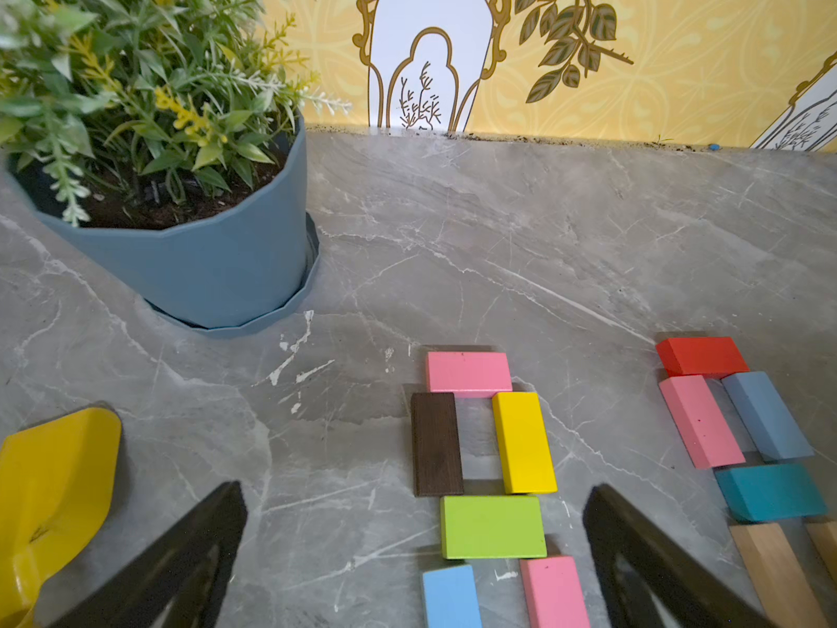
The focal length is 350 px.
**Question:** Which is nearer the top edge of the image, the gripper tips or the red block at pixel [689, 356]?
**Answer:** the red block at pixel [689, 356]

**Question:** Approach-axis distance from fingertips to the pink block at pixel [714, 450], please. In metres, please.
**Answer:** 0.116 metres

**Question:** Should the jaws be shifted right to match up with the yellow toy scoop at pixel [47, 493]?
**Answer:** no

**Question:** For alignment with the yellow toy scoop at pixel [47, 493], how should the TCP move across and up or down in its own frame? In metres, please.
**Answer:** left 0.188 metres; down 0.078 metres

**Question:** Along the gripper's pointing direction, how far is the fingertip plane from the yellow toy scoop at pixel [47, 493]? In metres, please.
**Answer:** 0.059 metres

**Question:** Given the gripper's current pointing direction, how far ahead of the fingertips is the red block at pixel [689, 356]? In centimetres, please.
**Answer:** 17.2 centimetres

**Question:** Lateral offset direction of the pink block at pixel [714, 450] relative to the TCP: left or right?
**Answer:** right

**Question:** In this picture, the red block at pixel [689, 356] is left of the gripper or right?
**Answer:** right

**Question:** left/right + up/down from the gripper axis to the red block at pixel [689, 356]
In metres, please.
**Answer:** right 0.227 metres; down 0.076 metres

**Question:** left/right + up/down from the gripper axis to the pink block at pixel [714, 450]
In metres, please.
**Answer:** right 0.218 metres; down 0.112 metres

